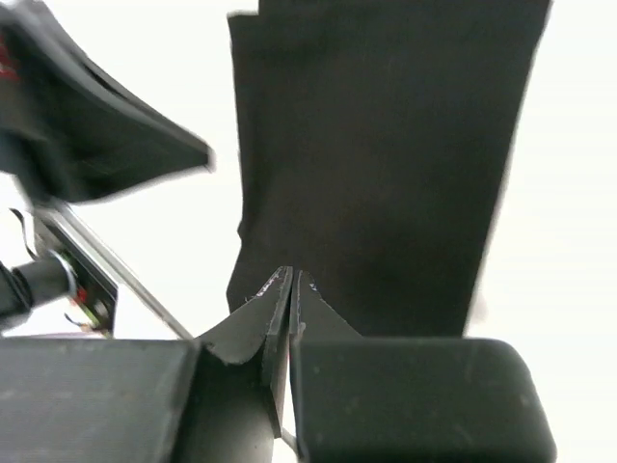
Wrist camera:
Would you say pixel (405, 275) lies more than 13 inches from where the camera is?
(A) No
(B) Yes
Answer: (A) No
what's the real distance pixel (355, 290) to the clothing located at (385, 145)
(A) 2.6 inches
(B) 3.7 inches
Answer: (B) 3.7 inches
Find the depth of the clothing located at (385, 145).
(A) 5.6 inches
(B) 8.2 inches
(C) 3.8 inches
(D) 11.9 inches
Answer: (B) 8.2 inches
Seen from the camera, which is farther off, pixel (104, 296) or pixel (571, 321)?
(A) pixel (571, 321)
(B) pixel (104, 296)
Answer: (B) pixel (104, 296)
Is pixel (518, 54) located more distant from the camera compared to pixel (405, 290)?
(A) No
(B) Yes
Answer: (A) No
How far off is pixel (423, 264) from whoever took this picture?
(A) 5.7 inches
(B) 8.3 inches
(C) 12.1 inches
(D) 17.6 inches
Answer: (B) 8.3 inches
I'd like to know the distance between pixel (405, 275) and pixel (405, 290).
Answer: 0.4 inches.
